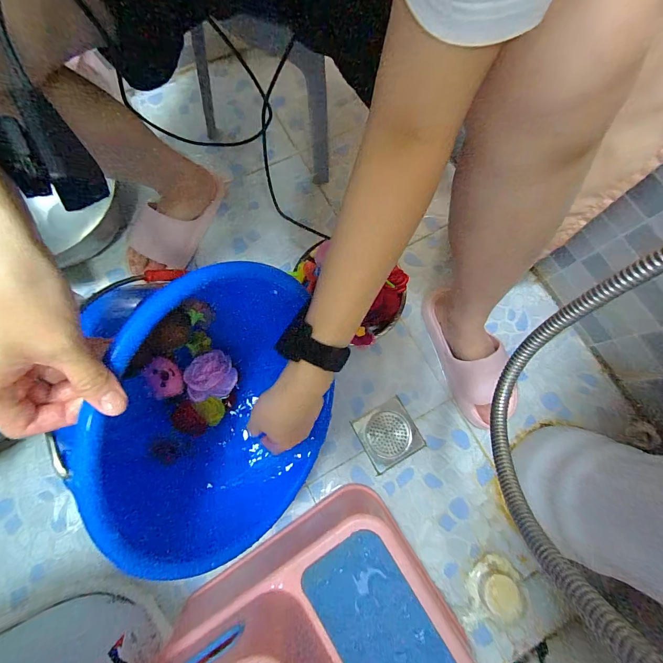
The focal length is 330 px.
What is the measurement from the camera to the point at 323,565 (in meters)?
0.42

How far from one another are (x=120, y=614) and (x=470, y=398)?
637 mm

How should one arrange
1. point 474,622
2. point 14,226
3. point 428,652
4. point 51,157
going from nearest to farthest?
point 14,226 < point 51,157 < point 428,652 < point 474,622

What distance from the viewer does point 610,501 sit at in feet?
1.48

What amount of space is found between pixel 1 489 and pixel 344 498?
555mm

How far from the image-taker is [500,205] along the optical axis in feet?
1.02

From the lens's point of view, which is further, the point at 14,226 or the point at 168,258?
the point at 168,258

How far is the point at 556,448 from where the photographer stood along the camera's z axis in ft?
1.82

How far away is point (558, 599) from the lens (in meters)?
0.52

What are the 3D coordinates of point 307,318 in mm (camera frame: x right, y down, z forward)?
(-22, -12, 298)

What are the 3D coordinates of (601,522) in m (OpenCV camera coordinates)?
(0.367, 0.259, 0.446)

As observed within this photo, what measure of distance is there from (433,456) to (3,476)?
2.331ft

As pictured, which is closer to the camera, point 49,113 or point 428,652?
point 49,113

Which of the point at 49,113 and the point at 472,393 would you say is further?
the point at 472,393

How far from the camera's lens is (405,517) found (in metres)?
0.55

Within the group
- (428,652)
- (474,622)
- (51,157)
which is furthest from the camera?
(474,622)

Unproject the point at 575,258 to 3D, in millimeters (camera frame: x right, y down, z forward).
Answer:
(425, -127, 572)

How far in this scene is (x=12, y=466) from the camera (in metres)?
0.53

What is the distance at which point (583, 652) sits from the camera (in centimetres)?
47.4

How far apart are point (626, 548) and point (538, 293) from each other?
0.42 m

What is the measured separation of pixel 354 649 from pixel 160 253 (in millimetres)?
642

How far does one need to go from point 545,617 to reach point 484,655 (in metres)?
0.11

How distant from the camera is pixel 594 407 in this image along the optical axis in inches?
23.00
